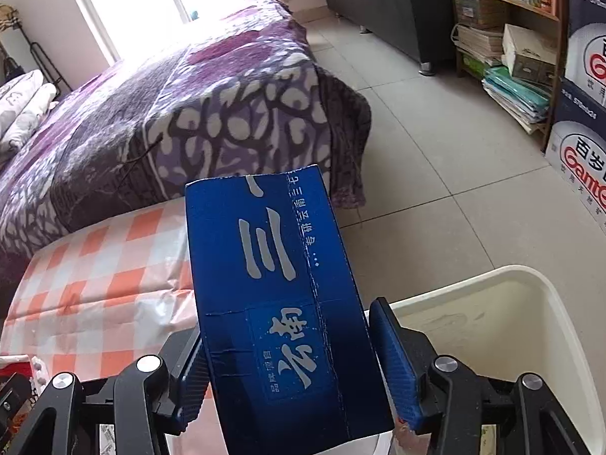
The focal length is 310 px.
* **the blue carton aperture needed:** 5.6 cm
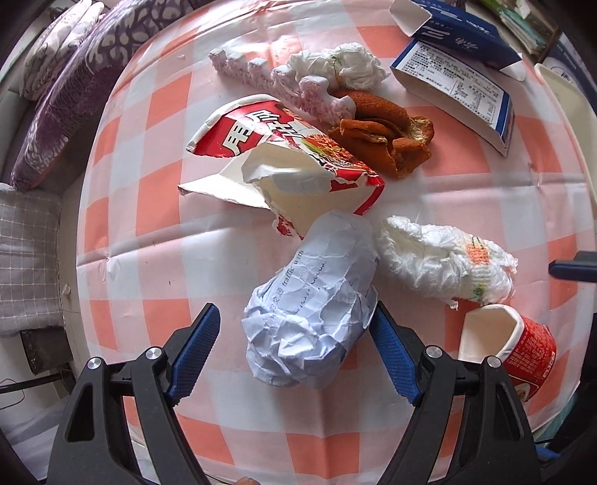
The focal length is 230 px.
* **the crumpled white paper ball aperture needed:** 4.5 cm
